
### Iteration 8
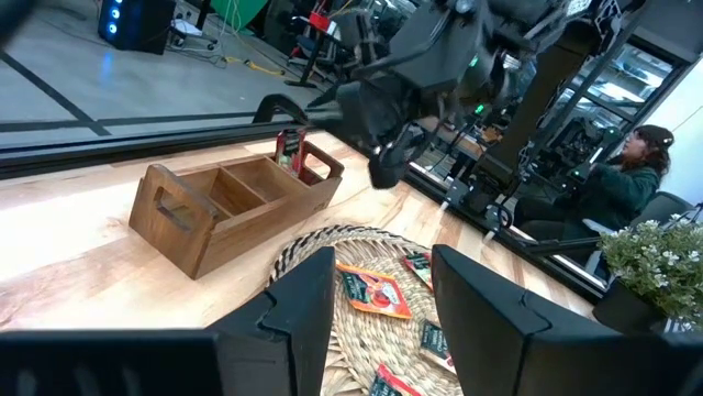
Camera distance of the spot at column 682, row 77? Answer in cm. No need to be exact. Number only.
365
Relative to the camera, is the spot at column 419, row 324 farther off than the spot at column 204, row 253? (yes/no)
yes
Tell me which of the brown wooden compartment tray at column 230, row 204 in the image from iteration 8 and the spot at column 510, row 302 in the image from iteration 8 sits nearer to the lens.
spot at column 510, row 302 in the image from iteration 8
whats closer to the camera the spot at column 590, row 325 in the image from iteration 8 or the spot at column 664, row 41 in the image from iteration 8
spot at column 590, row 325 in the image from iteration 8

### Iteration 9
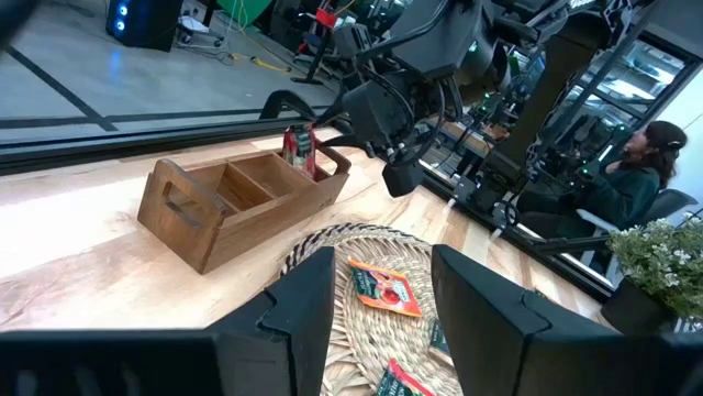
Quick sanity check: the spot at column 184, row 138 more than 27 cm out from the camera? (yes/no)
yes
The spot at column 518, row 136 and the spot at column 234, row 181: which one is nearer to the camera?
spot at column 234, row 181
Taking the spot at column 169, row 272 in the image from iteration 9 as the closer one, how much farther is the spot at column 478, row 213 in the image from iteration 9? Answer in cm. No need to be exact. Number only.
44

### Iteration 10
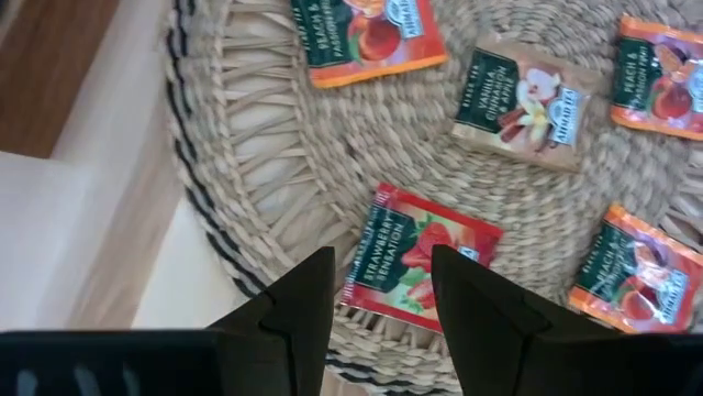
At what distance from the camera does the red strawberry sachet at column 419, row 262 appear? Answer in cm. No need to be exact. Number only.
19
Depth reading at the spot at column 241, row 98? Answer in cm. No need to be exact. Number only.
18
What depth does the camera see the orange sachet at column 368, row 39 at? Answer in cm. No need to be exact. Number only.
19
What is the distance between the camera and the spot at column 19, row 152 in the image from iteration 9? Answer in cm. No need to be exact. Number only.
28
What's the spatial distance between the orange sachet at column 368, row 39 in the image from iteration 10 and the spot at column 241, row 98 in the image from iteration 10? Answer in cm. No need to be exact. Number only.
7

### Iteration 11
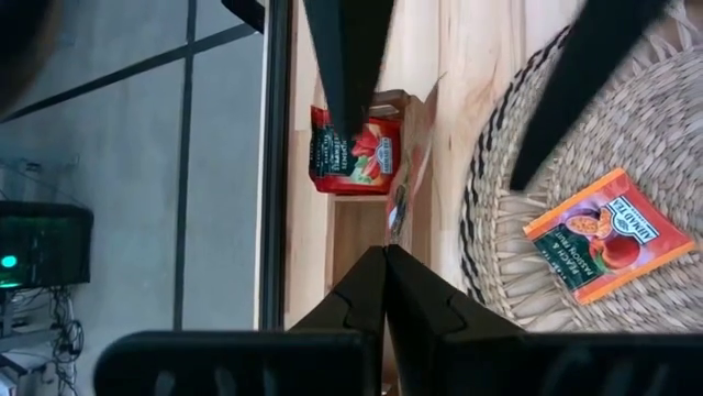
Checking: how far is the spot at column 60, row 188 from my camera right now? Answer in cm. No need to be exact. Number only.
254

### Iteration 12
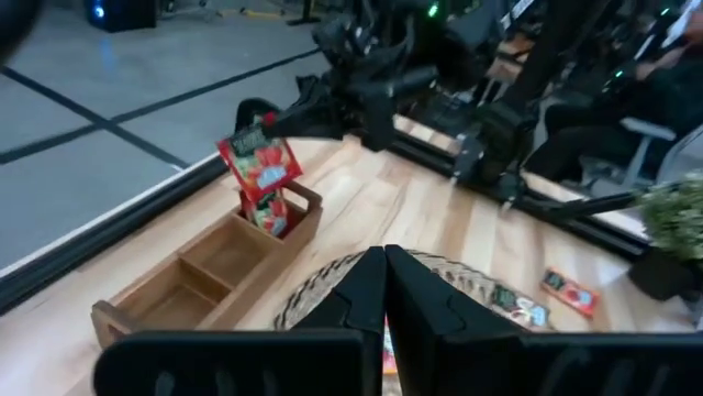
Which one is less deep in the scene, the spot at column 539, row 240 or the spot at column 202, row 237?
spot at column 202, row 237

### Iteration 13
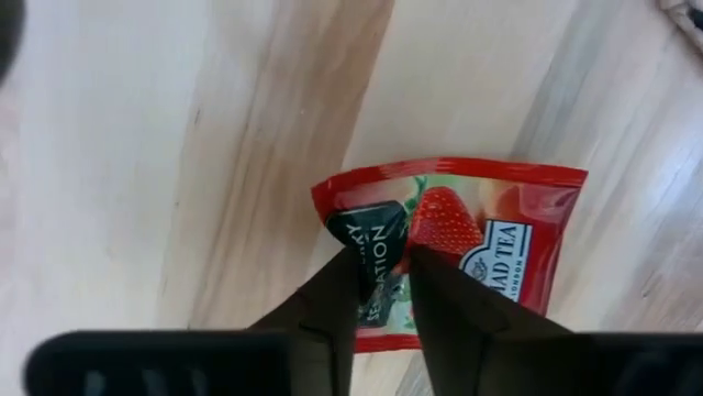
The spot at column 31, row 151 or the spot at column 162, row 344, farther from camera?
spot at column 31, row 151
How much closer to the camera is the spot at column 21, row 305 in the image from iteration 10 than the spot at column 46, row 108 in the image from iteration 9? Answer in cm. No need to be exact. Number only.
163
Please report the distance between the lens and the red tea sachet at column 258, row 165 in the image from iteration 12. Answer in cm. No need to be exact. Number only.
39
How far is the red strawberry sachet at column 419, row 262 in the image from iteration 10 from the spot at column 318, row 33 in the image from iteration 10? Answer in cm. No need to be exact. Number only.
13
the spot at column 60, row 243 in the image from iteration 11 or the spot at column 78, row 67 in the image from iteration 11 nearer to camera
spot at column 60, row 243 in the image from iteration 11
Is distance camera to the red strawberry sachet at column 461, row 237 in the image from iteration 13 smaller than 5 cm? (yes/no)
no
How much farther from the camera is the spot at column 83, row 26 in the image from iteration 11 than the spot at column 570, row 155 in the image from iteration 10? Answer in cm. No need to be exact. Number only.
240
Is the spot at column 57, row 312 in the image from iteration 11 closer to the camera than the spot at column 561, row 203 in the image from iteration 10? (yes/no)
no
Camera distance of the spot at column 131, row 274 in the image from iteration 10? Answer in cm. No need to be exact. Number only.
18
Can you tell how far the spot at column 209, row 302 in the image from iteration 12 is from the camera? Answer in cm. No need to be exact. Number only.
35
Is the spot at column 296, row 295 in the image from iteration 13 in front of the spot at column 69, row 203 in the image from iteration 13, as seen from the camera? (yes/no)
yes
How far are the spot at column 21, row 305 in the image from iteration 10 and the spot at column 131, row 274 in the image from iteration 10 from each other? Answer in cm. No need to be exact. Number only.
5
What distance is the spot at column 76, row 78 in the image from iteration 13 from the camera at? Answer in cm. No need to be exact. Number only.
10
